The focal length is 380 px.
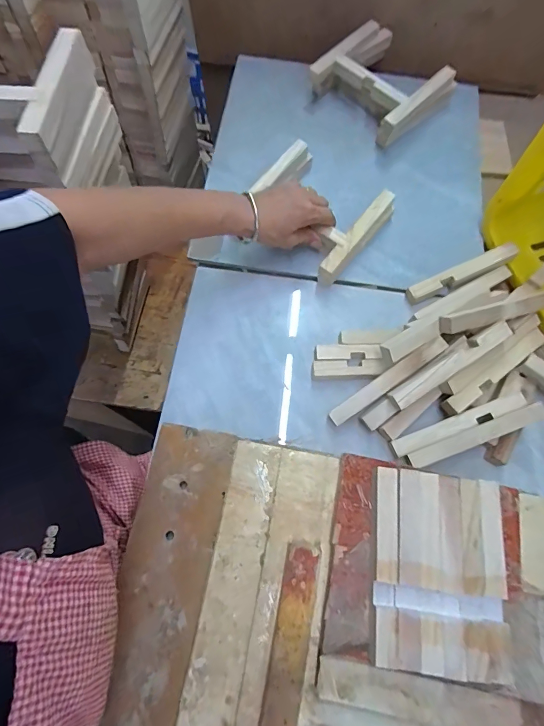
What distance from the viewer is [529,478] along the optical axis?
0.419 metres

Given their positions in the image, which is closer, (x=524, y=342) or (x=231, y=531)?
(x=231, y=531)

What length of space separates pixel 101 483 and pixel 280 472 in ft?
0.622

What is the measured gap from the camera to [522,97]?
684mm

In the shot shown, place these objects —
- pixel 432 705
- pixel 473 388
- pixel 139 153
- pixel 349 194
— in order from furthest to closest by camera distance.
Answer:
pixel 139 153, pixel 349 194, pixel 473 388, pixel 432 705

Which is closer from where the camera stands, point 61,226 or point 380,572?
point 61,226

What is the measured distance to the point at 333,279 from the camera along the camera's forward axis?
509mm

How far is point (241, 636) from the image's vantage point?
1.082 ft

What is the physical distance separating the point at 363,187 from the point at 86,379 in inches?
22.42

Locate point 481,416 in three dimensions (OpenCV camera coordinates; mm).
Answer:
(226, 58, 413)

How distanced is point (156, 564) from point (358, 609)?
0.625ft

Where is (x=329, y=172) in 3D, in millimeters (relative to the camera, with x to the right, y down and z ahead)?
(87, -286, 577)

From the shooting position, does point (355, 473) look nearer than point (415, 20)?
Yes

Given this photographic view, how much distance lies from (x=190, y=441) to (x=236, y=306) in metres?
0.179

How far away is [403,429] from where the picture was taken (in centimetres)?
42.0

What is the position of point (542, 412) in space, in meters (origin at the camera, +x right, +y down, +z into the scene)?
(0.281, 0.052, 0.398)

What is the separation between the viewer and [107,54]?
1.719 ft

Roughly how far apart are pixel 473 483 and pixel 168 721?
1.104 ft

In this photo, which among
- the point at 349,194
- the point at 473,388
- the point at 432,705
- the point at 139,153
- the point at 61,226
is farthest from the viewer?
the point at 139,153

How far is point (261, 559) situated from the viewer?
0.351 metres

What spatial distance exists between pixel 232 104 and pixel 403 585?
67.1 centimetres

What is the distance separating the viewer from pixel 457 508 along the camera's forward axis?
0.338 m

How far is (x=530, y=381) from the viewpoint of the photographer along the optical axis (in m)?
0.457
